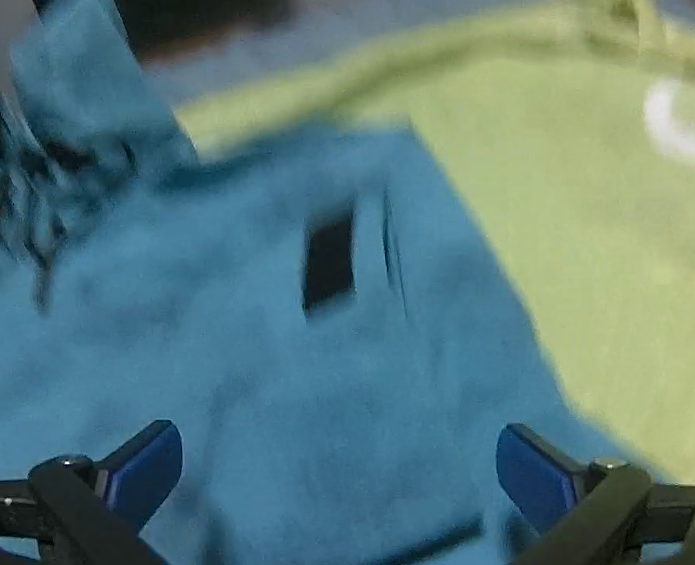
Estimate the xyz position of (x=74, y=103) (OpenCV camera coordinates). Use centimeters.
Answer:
(-22.6, -15.0, 42.2)

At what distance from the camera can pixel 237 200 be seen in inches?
15.95

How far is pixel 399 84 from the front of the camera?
1.621ft

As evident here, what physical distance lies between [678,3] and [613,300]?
1.813 ft

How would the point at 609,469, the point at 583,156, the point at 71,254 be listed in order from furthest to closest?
the point at 71,254 > the point at 583,156 > the point at 609,469

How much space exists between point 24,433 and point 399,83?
1.359 feet

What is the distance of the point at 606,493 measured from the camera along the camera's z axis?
8.2 centimetres

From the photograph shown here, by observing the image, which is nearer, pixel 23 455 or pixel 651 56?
pixel 23 455

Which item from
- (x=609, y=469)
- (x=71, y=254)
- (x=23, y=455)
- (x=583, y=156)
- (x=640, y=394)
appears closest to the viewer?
(x=609, y=469)

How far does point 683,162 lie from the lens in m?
0.299

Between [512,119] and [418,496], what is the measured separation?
297mm

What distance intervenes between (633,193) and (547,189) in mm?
54

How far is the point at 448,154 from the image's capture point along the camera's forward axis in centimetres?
38.9

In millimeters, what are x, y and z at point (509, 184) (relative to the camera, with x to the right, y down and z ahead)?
(101, -61, 345)

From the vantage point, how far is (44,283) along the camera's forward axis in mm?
404

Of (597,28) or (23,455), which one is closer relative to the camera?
(23,455)

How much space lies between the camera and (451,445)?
0.687 feet

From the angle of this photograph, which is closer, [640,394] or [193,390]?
[640,394]

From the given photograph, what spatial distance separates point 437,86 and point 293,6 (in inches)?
54.46

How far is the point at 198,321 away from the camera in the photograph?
326mm

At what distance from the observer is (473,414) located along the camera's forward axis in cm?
21.8

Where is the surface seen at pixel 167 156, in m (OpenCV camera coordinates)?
(-0.144, -0.102, 0.438)

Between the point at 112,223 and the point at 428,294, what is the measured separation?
27.4cm
